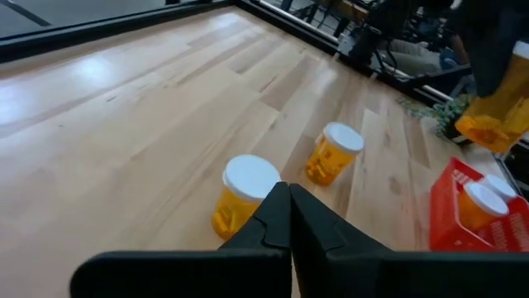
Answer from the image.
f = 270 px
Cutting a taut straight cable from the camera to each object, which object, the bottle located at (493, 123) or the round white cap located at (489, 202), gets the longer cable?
the round white cap

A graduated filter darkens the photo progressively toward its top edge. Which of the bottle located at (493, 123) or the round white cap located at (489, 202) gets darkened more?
the bottle

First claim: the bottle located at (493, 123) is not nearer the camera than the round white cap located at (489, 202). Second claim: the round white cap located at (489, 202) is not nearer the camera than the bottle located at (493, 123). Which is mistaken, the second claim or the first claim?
the first claim

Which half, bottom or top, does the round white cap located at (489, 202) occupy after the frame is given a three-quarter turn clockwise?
top

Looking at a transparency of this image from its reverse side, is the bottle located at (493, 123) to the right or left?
left

